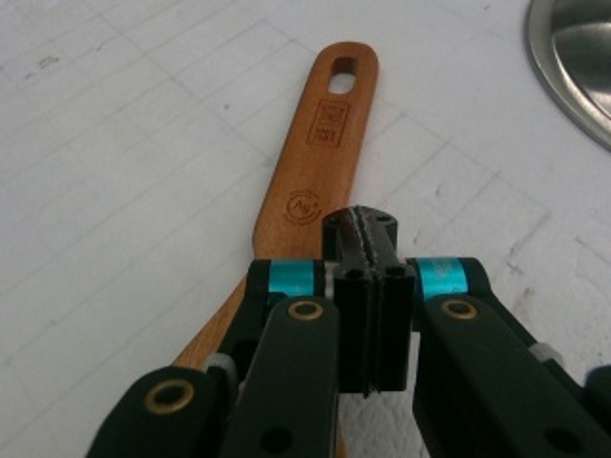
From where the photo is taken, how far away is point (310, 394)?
0.050 metres

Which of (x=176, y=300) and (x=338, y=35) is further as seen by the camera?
(x=338, y=35)

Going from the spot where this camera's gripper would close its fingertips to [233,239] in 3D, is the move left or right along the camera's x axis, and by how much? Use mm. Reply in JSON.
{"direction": "left", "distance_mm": 33}

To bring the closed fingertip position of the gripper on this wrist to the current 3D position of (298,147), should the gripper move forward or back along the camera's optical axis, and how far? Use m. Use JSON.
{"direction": "forward", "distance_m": 0.025}

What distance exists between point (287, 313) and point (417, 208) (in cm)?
7.8

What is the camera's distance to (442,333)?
6.1 cm

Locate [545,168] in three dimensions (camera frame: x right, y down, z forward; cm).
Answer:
(8.0, -2.0, 13.6)

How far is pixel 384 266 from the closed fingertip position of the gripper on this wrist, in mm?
37

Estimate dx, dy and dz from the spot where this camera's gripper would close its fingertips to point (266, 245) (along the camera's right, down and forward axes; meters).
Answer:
(-0.022, -0.002, 0.010)

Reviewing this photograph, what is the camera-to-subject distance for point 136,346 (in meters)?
0.116

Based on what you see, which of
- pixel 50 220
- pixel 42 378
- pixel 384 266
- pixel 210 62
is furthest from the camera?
pixel 210 62

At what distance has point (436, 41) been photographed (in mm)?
168

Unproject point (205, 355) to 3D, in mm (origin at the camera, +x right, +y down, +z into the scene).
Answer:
(-23, 29, 95)

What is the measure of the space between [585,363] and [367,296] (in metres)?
0.074

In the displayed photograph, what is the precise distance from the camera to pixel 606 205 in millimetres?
128

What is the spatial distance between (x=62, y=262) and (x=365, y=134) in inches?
4.24

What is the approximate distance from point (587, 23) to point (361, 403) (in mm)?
170

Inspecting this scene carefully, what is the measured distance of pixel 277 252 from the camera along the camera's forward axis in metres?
0.121

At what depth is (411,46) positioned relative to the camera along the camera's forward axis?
167 millimetres

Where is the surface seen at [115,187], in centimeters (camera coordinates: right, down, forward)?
(-6.4, -1.4, 14.2)

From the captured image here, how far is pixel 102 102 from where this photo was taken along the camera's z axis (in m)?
0.162

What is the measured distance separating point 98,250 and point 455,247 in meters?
0.110

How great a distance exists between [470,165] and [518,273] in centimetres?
4.0

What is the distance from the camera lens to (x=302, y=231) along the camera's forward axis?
123 millimetres

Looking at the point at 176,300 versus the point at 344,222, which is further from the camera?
the point at 176,300

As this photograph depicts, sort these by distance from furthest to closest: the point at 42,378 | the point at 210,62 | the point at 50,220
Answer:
the point at 210,62, the point at 50,220, the point at 42,378
